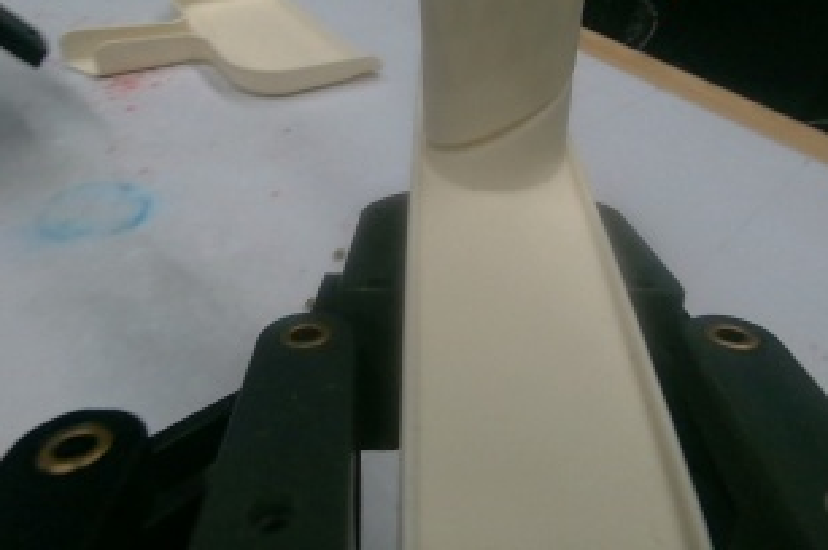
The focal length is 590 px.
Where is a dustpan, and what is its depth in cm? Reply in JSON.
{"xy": [244, 31], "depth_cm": 45.5}
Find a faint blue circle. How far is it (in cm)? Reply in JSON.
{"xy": [101, 208], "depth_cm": 28.5}
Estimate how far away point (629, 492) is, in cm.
6.0
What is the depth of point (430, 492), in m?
0.061
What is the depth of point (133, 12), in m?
0.456
